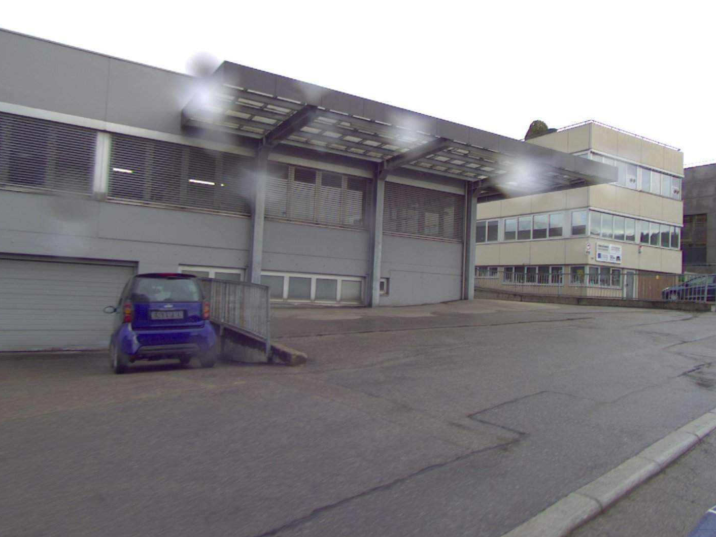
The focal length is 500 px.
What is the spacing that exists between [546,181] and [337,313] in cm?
925

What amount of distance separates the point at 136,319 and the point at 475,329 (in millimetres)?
7175

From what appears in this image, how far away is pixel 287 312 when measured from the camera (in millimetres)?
14533

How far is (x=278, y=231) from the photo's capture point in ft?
52.9

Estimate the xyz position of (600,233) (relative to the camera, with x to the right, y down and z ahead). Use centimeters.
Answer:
(1606, -224, 3484)

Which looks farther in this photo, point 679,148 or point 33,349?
point 679,148

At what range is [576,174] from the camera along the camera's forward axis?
766 inches

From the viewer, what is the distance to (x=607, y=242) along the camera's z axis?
1201 inches

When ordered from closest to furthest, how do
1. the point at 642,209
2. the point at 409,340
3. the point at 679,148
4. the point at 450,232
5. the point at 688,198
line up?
1. the point at 409,340
2. the point at 450,232
3. the point at 642,209
4. the point at 679,148
5. the point at 688,198

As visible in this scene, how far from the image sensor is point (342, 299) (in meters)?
17.5

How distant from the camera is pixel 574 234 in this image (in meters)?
30.9

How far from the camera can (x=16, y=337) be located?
1237cm

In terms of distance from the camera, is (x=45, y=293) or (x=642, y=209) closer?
(x=45, y=293)

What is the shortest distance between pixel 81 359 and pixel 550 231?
108ft

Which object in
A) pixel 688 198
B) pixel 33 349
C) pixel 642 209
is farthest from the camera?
pixel 688 198

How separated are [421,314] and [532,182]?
357 inches

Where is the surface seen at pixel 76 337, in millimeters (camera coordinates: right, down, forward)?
(-7619, 1797, 13115)

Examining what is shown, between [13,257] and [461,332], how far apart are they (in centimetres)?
1119

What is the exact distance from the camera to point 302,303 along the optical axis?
54.1 feet

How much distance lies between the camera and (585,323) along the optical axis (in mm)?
13492

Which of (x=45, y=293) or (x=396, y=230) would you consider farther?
(x=396, y=230)

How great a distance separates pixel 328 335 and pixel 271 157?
25.5 ft

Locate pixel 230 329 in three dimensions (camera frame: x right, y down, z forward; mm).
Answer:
(-2503, 1141, 9716)
